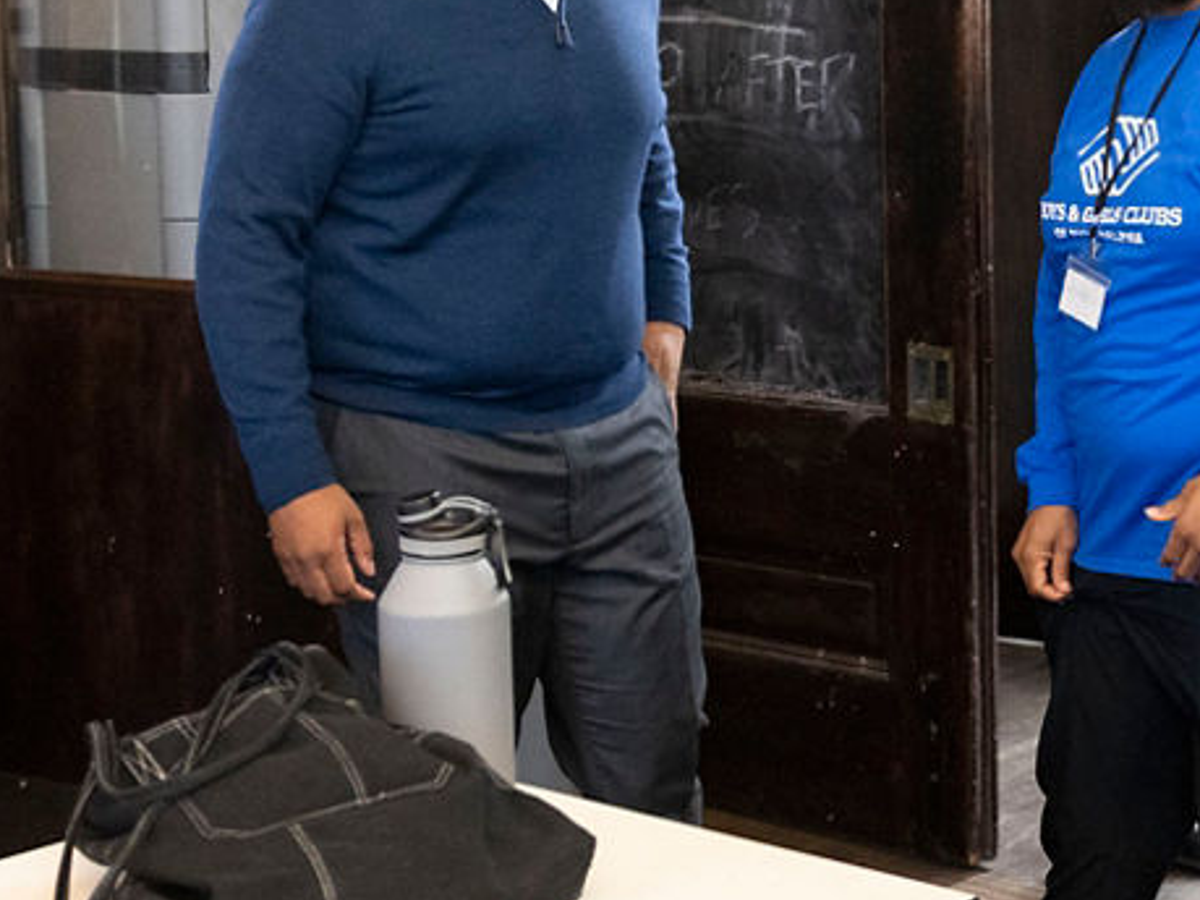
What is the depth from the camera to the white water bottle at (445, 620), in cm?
258.8
